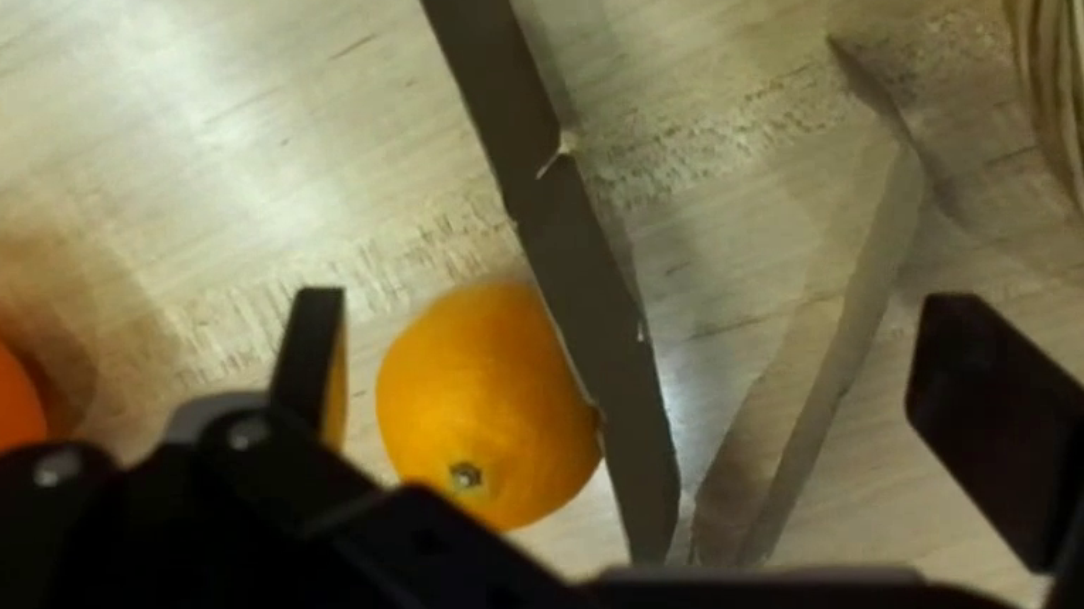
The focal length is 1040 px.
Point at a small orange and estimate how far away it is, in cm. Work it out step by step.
Position in the image: (488, 417)
Opposite edges: (431, 307), (534, 520)
Size in the image = sqrt((534 - 431)^2 + (520 - 307)^2) = 237 px
Actual size: about 5.2 cm
Depth = focal length * actual size / size in the image = 1040 * 5.2 / 237 = 22.8 cm
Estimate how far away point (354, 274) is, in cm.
27.9
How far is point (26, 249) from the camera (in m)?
0.30
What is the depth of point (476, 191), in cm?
26.2
